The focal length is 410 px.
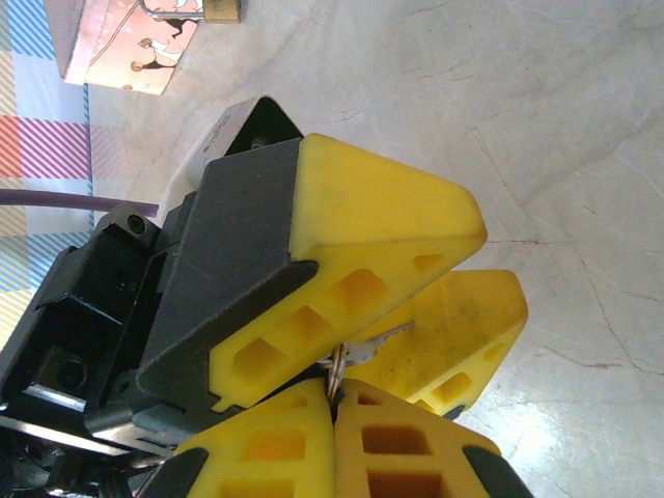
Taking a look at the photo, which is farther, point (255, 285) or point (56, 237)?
point (56, 237)

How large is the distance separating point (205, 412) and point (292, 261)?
0.128 feet

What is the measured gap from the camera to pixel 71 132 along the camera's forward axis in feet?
2.110

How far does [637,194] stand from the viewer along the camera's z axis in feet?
0.477

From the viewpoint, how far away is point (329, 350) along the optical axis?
3.26 inches

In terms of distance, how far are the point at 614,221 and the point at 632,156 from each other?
24mm

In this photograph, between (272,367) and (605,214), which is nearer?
(272,367)

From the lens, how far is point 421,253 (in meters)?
0.073

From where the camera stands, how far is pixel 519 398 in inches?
7.21

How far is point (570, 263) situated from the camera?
0.163m

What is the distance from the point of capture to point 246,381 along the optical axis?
3.11 inches

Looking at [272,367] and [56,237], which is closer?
[272,367]

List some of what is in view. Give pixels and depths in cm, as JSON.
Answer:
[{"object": "key", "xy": [358, 352], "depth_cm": 9.9}]

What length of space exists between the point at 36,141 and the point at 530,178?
0.704 meters

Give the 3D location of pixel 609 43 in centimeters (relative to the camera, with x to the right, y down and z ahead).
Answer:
(10.3, -7.5, 14.7)

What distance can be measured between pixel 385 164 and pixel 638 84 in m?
0.121

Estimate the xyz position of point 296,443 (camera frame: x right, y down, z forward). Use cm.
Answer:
(-0.5, 3.4, 7.0)

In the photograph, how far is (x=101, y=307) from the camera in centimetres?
9.2
